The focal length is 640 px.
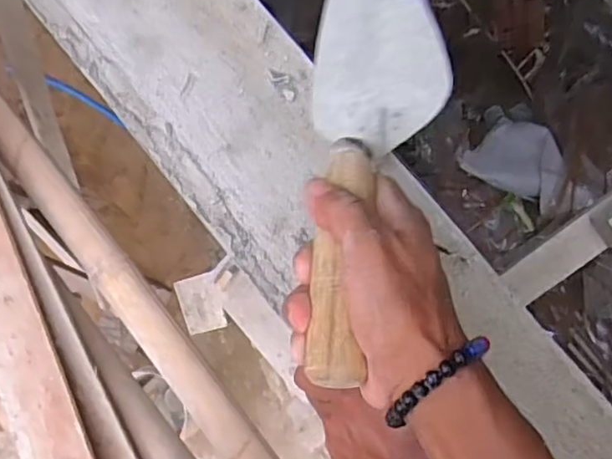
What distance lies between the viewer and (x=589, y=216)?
78.0cm

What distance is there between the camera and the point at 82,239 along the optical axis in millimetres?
942

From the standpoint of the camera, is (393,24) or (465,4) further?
(465,4)

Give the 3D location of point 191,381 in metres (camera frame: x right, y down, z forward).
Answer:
(-0.162, 0.217, 0.903)

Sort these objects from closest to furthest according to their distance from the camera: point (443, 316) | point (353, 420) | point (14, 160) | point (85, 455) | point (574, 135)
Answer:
point (443, 316), point (353, 420), point (85, 455), point (14, 160), point (574, 135)

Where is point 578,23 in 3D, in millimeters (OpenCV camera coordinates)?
(848, -634, 2020)

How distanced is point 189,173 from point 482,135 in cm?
163.1

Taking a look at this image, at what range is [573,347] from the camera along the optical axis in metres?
1.864

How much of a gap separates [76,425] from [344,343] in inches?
26.21

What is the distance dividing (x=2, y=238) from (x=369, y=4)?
681 mm

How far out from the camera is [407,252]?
290 millimetres

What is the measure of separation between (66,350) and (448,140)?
1328 millimetres

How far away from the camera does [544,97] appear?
2.068 metres

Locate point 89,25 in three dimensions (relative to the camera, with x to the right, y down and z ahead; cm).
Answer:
(-14.7, -13.7, 46.1)

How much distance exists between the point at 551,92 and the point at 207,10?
1.827m

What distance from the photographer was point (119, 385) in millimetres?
911

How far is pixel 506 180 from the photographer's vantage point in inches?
71.88

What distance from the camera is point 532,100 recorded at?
2044 mm

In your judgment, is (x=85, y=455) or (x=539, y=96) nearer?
(x=85, y=455)

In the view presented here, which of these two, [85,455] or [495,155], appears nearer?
[85,455]

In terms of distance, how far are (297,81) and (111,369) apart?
0.631 metres

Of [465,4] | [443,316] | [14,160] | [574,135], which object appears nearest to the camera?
[443,316]

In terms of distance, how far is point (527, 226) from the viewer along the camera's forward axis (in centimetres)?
181.9
